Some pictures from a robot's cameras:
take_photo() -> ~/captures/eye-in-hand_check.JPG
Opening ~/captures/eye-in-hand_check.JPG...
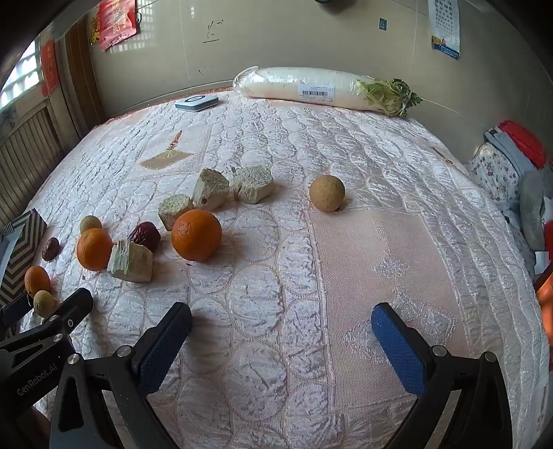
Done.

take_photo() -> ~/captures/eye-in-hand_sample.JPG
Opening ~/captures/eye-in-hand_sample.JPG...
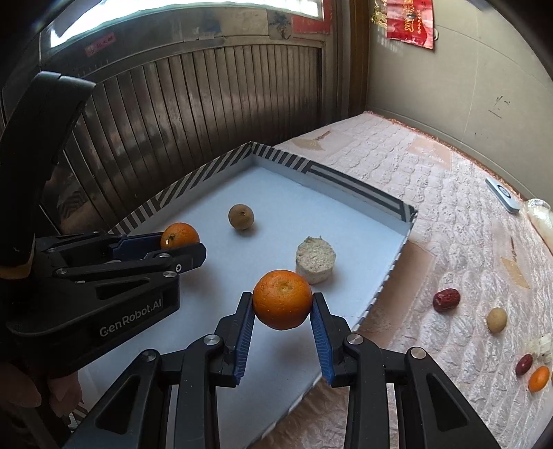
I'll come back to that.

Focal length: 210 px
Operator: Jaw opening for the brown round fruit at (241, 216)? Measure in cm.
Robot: 2.4
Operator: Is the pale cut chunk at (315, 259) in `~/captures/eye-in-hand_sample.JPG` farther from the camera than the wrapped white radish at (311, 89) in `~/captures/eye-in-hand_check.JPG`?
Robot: No
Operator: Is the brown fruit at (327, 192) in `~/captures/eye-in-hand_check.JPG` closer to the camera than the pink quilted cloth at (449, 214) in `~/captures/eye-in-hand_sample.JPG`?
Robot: Yes
